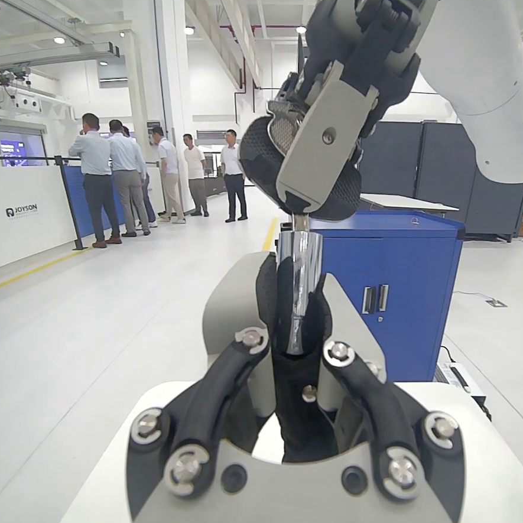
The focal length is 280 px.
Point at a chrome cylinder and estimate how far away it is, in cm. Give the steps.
Position in the image: (301, 248)
Opposite edges: (297, 354), (300, 221)
Span in pixels = sqrt((300 - 297)^2 + (354 - 221)^2) = 133 px
Real span ≈ 5.5 cm
Distance = focal length * real span / span in pixels = 280 * 5.5 / 133 = 11.6 cm
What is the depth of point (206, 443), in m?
0.064
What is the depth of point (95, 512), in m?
0.319
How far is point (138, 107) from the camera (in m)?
4.752
